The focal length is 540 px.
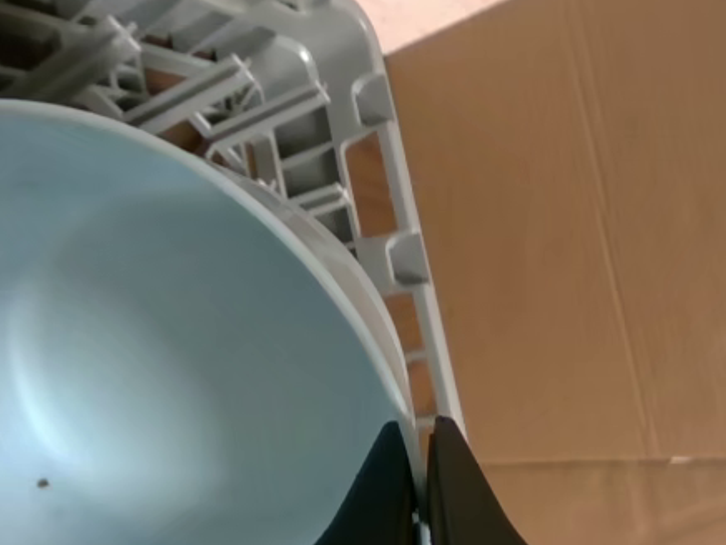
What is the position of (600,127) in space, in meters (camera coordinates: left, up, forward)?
(-0.191, 0.117, 0.417)

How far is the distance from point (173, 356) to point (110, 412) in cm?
2.4

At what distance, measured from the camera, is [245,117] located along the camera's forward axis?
29.9 centimetres

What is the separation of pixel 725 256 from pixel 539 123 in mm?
178

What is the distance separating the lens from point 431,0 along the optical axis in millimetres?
436

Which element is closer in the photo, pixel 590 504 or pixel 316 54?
pixel 316 54

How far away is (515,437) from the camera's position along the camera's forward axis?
486 mm

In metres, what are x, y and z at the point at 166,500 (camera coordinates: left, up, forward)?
(0.054, -0.064, 0.155)

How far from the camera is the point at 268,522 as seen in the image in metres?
0.149

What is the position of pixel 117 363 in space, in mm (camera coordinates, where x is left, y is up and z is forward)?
(66, -25, 152)

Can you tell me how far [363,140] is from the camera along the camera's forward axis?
1.044ft

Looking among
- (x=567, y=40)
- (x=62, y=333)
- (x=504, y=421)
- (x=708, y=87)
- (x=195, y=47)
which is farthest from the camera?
(x=504, y=421)

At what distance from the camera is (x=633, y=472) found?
0.433 m

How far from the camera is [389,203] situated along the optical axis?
0.312 metres

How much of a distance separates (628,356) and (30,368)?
1.357ft

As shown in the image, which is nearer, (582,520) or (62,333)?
(62,333)

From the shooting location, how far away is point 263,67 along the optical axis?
31.2 centimetres

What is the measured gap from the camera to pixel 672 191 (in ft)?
1.293

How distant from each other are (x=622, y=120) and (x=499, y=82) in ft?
0.360

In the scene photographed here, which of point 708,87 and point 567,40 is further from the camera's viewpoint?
point 567,40

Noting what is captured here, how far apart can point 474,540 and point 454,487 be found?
0.011m

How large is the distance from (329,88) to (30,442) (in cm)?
24.3

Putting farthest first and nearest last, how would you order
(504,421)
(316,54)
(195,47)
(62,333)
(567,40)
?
(504,421), (567,40), (316,54), (195,47), (62,333)
